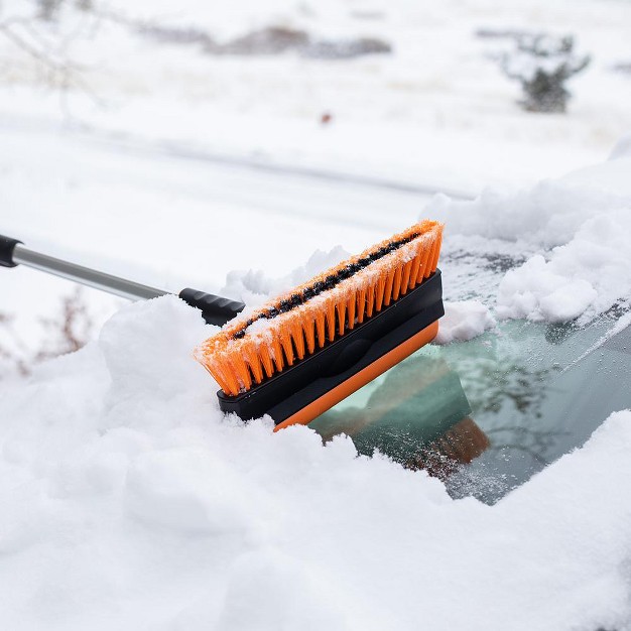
<question>So how long's the orange and black brush near (330, 332), in centimetres?</question>
<answer>25.0</answer>
<question>I need the length of the black plastic housing near (340, 356). (in centimetres)</question>
<answer>23.0</answer>
